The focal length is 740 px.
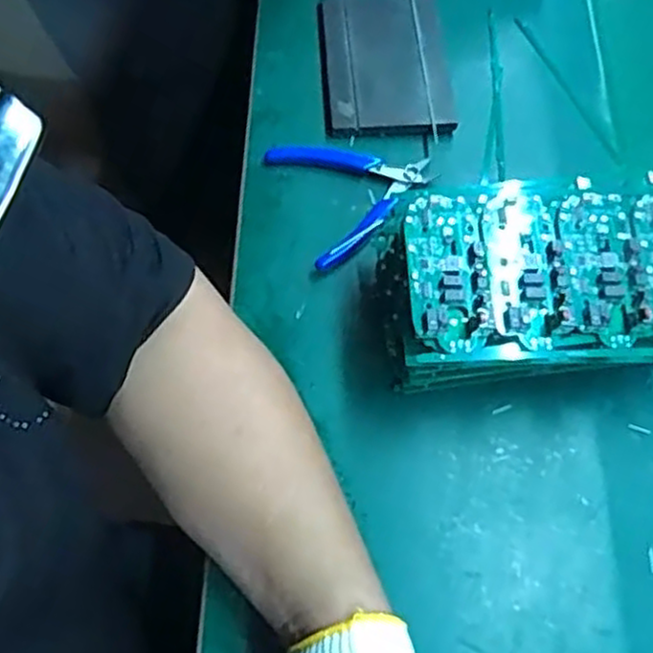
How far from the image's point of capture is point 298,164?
56.8 cm

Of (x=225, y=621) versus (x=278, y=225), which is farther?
(x=278, y=225)

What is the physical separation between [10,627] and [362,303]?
301 mm

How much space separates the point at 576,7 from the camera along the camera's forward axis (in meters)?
0.670

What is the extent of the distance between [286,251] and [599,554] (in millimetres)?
292

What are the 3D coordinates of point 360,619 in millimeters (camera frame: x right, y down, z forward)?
(16, 141, 360)

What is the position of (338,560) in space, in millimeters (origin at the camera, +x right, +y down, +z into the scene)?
(6, 120, 382)

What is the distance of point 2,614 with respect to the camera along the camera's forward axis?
30.7 cm

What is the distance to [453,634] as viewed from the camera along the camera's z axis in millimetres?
434

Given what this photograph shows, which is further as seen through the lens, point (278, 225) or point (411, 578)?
point (278, 225)

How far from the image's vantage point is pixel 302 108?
1.934ft

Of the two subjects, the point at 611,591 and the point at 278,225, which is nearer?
the point at 611,591

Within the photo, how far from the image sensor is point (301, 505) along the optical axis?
1.290 ft

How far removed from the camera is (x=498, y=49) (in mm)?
633

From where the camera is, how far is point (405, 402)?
19.32 inches

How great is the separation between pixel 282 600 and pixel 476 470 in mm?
157

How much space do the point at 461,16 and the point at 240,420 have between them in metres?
0.429

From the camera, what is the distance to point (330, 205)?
0.563 meters

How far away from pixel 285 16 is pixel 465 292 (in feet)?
1.106

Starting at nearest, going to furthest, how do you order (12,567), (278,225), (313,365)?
(12,567) < (313,365) < (278,225)

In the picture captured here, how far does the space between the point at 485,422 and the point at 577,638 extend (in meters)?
0.137

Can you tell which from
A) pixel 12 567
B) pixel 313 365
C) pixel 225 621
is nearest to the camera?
pixel 12 567

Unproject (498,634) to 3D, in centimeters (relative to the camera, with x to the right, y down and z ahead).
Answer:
(10.0, 17.9, 43.5)
